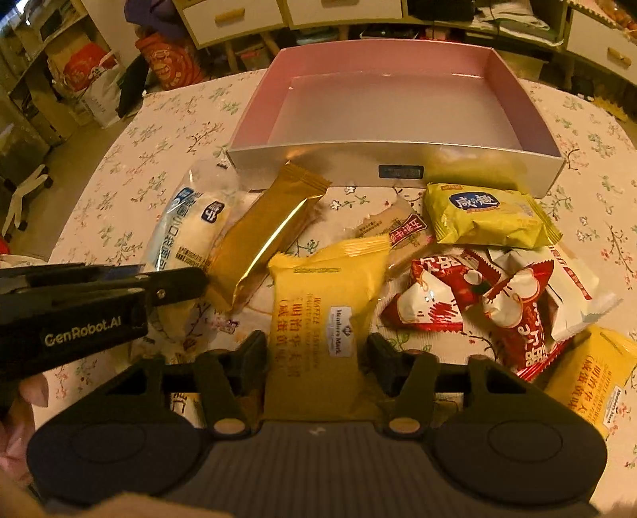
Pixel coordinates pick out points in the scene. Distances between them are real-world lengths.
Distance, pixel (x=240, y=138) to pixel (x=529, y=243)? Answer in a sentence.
The real-world distance between pixel (x=240, y=138) and pixel (x=529, y=243) is approximately 22.4 centimetres.
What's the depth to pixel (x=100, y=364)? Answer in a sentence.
As far as I can tell, pixel (x=100, y=364) is 20.4 centimetres from the camera.
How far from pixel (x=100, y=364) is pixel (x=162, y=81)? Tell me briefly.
The distance of pixel (x=162, y=81) from pixel (x=100, y=364) is about 138.7 centimetres.
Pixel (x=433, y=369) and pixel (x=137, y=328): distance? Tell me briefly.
distance from pixel (x=433, y=369) to pixel (x=137, y=328) is roughly 10.4 centimetres
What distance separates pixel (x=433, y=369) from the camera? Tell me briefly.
Pixel (x=433, y=369) has a depth from the camera of 8.0 centimetres.
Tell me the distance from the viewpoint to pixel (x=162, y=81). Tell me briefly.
The depth of pixel (x=162, y=81) is 104.0 centimetres.
